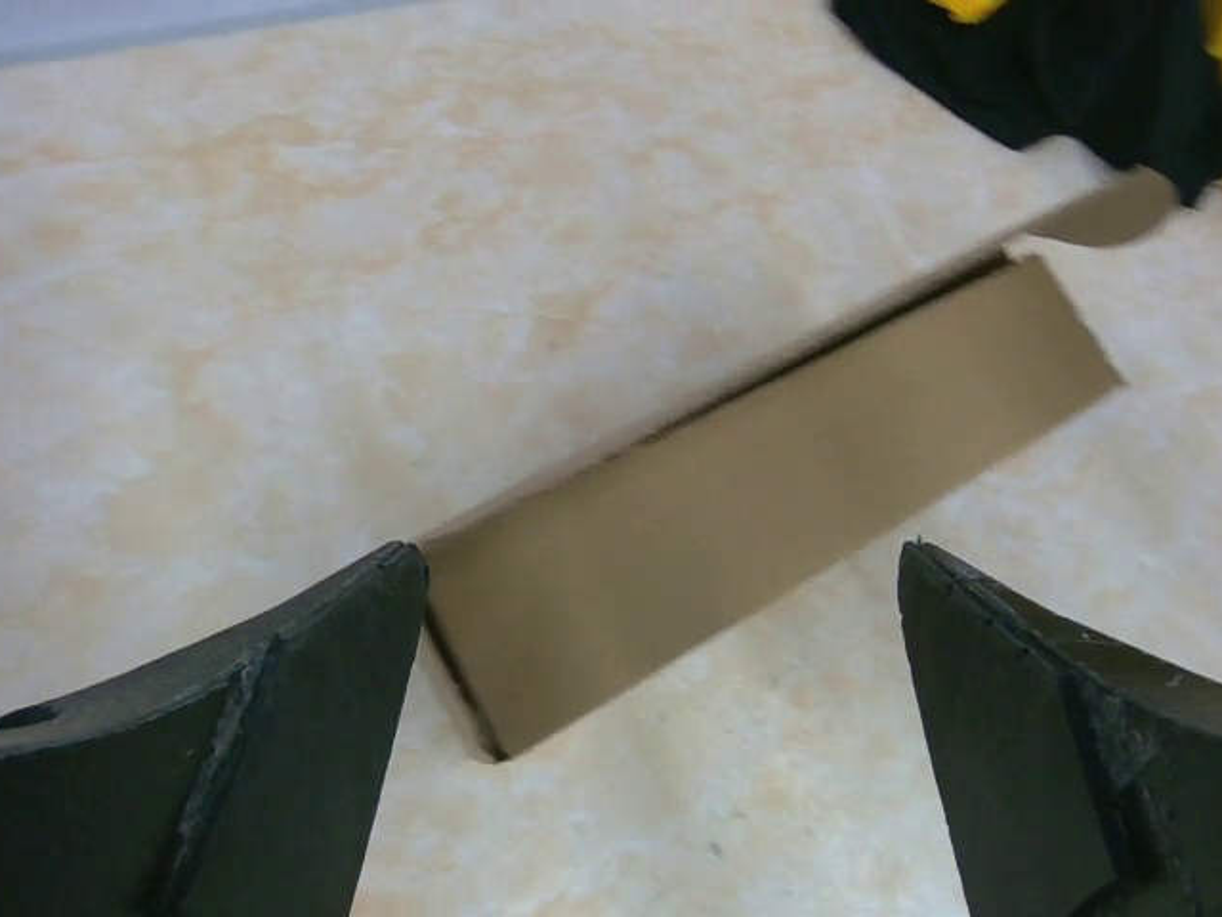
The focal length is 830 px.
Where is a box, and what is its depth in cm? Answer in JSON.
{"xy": [636, 549], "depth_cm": 23.7}
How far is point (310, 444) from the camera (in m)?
0.41
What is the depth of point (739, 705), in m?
0.41
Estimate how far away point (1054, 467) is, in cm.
51.1
